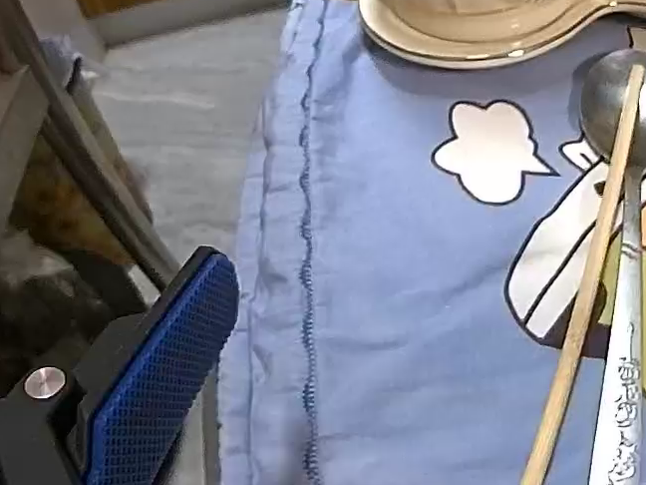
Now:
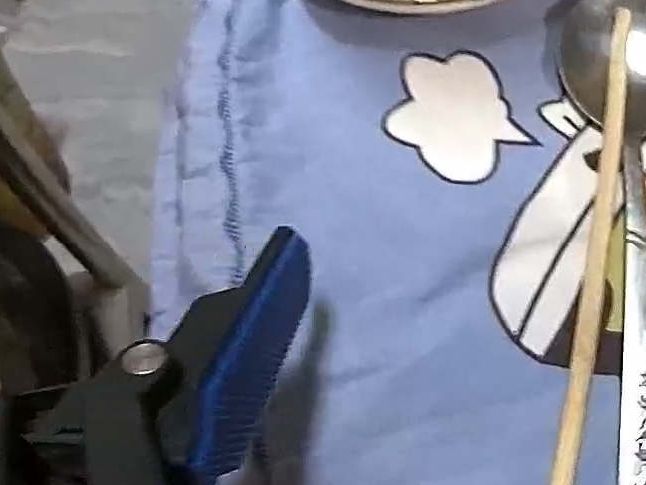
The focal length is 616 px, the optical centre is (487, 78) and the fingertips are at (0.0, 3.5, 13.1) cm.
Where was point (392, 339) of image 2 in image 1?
[420, 321]
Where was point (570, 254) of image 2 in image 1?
[573, 262]
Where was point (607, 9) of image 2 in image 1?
[622, 66]
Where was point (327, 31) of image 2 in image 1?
[391, 82]
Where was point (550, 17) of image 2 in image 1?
[577, 72]
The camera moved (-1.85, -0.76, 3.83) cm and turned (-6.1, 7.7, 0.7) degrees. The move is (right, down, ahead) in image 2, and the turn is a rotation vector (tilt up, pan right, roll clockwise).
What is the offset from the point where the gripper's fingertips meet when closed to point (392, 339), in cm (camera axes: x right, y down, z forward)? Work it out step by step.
Same point in image 1: (420, 321)
Lens distortion: large, but it has little effect on this depth
With the camera's turn undone = (420, 321) rotated by (6.1, -7.7, -0.7) degrees = (341, 254)
Parallax in y = 254 - 339 = -85 px
Pixels from centre = 254 - 78 = 176 px
Depth = (focal length × move down - pixels from centre × move ahead) / parallax = (616 × (-0.76) - 176 × 3.83) / (-85) = (-468.16 - 674.08) / (-85) = -1142.24 / (-85) = 13.4 cm
Right of the camera ≈ -2.2 cm
Down from the camera ≈ 6.1 cm
From the fingertips = (right, down, depth) - fingertips = (-2.2, 6.1, 13.4) - (0.0, 3.5, 13.1) = (-2.2, 2.6, 0.3) cm
Between the fingers? no
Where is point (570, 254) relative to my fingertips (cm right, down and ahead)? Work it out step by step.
Same point in image 1: (573, 262)
Lens distortion: small
With the camera's turn undone = (573, 262) rotated by (6.1, -7.7, -0.7) degrees = (490, 191)
Parallax in x = 490 - 570 = -80 px
Pixels from centre = 490 - 487 = 3 px
Depth = (focal length × move right - pixels from centre × move ahead) / parallax = (616 × (-1.85) - 3 × 3.83) / (-80) = (-1139.6 - 11.49) / (-80) = -1151.09 / (-80) = 14.4 cm
Right of the camera ≈ 2.0 cm
Down from the camera ≈ 4.3 cm
From the fingertips = (right, down, depth) - fingertips = (2.0, 4.3, 14.4) - (0.0, 3.5, 13.1) = (2.0, 0.8, 1.3) cm
Between the fingers? maybe
